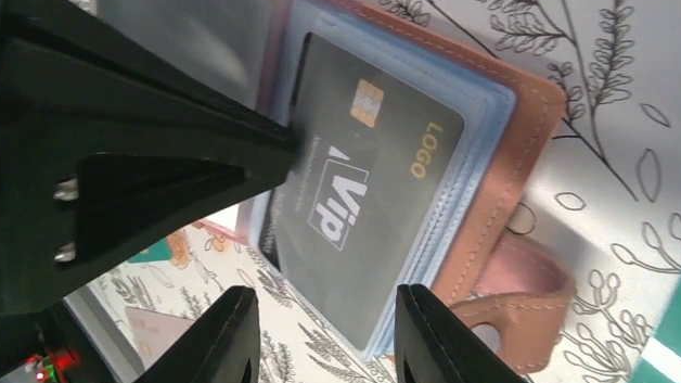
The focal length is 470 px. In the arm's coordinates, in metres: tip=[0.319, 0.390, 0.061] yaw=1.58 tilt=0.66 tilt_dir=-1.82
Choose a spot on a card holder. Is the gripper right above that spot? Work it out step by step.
Card holder: pixel (496, 266)
Spot straight below the gripper: (416, 241)
Error right in the image ~ 0.017 m
Error up in the image ~ -0.007 m
Image right, in the arm's axes = (cos(yaw), sin(yaw)) = (cos(1.58), sin(1.58)) = (-0.009, 1.000)
Image up, in the arm's axes = (-sin(yaw), cos(yaw)) = (-1.000, -0.009)
Move = error right * image right + error up * image up = 0.017 * (-0.009, 1.000) + (-0.007) * (-1.000, -0.009) = (0.007, 0.017) m
New position = tip + move = (0.319, 0.390) + (0.007, 0.017) = (0.326, 0.407) m
Distance to move = sqrt(0.007**2 + 0.017**2) = 0.018 m
Lined up (within 0.02 m)? 0.018 < 0.02, so yes
